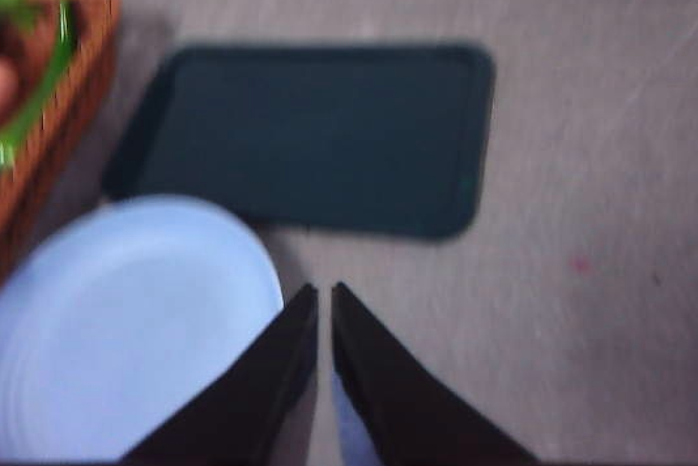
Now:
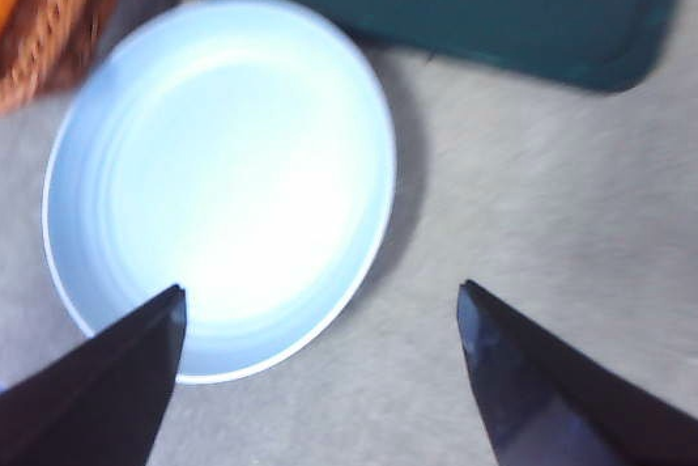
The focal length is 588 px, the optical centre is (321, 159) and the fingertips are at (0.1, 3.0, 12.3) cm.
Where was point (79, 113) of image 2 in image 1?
out of view
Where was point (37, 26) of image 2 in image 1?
out of view
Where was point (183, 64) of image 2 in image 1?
[96, 263]
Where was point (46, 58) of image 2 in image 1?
out of view
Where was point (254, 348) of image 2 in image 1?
out of view
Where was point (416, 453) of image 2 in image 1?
out of view
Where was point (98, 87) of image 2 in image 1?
[15, 289]
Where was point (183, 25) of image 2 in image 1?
[98, 229]
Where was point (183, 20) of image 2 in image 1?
[98, 225]
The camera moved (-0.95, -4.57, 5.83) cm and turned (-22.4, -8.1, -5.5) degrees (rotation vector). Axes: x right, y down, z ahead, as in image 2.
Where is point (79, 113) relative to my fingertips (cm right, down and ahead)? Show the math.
Same point in image 1: out of view, so can't triangulate
Depth by eye ≈ 34.5 cm
Right of the camera = (x - centre x) × depth / focal length = (79 - 321) × 34.5 / 588 = -14.2 cm
Down from the camera = (y - centre y) × depth / focal length = (113 - 159) × 34.5 / 588 = -2.7 cm
Offset = (right, down, depth) - fingertips = (-14.2, -2.7, 34.5) - (0.1, 3.0, 12.3) = (-14.3, -5.7, 22.2) cm
Between the fingers? no
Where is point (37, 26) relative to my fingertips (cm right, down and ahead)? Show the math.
Same point in image 1: out of view, so can't triangulate
Depth by eye ≈ 30.8 cm
Right of the camera = (x - centre x) × depth / focal length = (37 - 321) × 30.8 / 588 = -14.9 cm
Down from the camera = (y - centre y) × depth / focal length = (26 - 159) × 30.8 / 588 = -7.0 cm
Offset = (right, down, depth) - fingertips = (-14.9, -7.0, 30.8) - (0.1, 3.0, 12.3) = (-15.0, -10.0, 18.5) cm
Between the fingers? no
